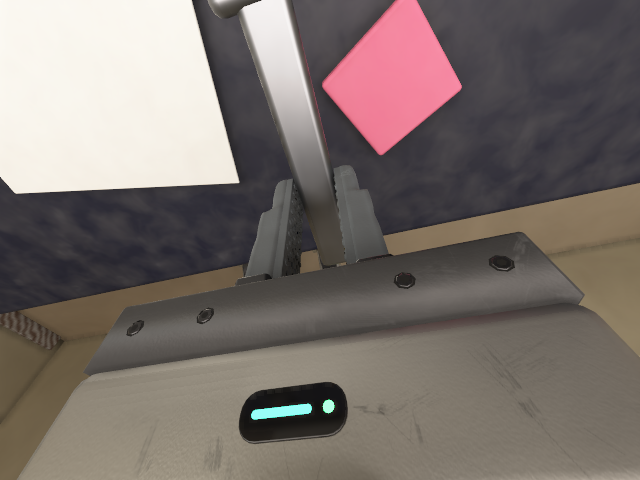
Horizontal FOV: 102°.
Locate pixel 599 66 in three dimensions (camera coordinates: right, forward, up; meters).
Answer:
(0.278, 0.258, 0.173)

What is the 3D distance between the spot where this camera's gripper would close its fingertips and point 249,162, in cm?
19.5

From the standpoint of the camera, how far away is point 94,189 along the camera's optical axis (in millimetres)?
322

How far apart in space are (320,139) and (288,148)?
17 millimetres

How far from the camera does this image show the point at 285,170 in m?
0.321

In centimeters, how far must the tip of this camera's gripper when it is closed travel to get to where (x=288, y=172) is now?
18.5

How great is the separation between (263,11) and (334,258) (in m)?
0.128

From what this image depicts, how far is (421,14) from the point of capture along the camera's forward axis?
0.718 feet

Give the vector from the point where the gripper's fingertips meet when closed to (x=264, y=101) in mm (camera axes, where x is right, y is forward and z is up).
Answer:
(-57, 122, 115)

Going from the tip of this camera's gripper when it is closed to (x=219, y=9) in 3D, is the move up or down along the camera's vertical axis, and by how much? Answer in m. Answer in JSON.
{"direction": "up", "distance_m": 0.056}

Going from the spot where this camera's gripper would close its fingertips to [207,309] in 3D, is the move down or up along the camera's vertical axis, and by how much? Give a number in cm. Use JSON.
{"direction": "down", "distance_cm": 4.8}

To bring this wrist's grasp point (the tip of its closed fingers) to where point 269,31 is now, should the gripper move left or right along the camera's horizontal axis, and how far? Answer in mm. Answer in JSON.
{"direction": "left", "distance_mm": 18}

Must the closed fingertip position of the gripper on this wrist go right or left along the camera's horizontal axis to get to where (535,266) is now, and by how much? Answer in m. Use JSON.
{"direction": "right", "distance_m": 0.046}

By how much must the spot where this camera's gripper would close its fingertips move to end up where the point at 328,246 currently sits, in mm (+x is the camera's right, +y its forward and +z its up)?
(7, 18, -34)

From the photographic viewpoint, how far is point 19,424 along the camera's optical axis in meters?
1.498

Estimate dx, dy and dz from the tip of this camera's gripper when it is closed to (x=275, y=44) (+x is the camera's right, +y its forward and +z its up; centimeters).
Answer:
(-1.7, -4.5, 4.9)

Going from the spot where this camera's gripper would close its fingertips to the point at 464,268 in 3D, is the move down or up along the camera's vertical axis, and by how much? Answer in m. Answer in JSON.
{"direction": "down", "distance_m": 0.036}

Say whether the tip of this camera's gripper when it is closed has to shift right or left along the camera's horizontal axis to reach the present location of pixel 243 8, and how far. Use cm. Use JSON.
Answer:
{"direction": "left", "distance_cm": 2.7}

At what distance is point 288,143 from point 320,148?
0.63 inches

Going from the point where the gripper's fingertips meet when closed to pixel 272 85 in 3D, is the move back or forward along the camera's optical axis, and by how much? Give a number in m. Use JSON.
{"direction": "back", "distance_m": 0.037}
